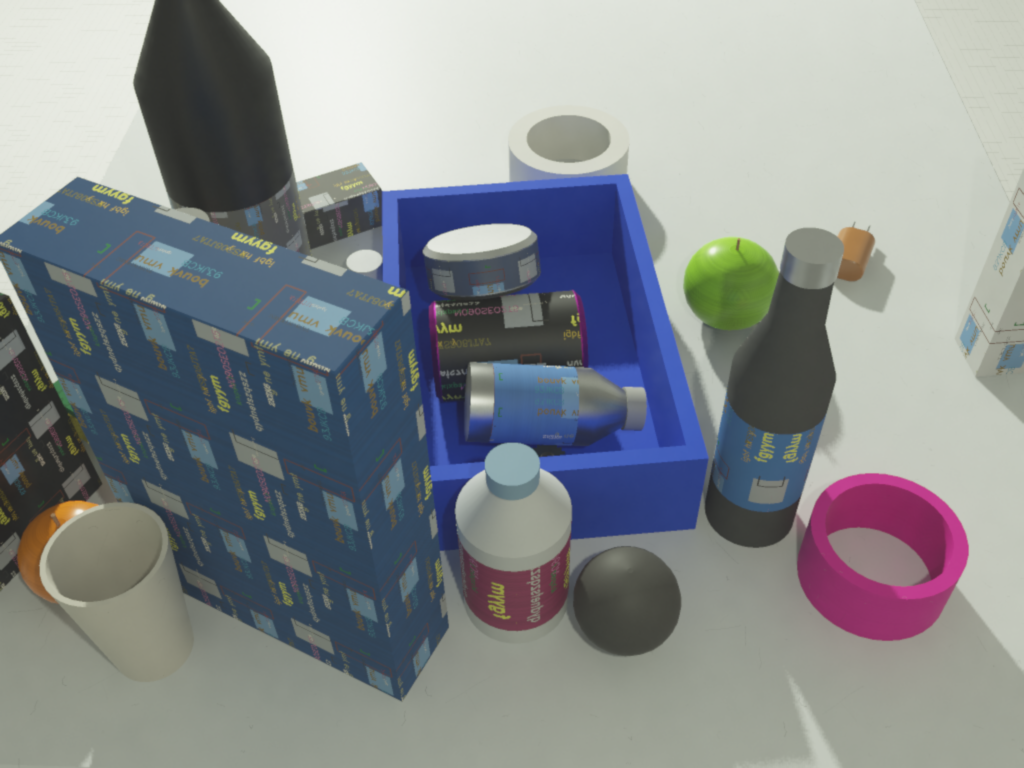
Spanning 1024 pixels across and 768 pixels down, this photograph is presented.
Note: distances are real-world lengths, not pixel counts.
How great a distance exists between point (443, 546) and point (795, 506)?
23.0 centimetres

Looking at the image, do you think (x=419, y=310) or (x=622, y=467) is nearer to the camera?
(x=622, y=467)

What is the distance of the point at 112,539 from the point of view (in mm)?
610

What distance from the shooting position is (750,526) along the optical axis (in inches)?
26.50

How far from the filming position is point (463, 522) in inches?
23.16

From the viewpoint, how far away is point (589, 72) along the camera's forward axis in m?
1.102

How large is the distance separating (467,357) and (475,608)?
0.596 ft

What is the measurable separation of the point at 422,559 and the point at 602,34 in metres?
0.775

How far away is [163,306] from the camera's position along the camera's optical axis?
0.443 meters

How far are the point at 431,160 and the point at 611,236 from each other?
8.57 inches

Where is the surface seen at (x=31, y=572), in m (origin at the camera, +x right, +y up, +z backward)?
(-0.291, -0.114, -0.633)

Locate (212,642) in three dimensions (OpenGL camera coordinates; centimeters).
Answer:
(-18.6, -16.1, -64.9)

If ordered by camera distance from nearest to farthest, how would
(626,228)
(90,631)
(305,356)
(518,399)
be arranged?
1. (305,356)
2. (90,631)
3. (518,399)
4. (626,228)

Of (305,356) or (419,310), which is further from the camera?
(419,310)

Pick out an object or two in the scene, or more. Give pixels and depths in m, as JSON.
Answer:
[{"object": "cup", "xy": [112, 567], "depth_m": 0.622}]

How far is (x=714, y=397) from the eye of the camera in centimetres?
78.2

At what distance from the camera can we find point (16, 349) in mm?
623

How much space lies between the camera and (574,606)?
2.040ft
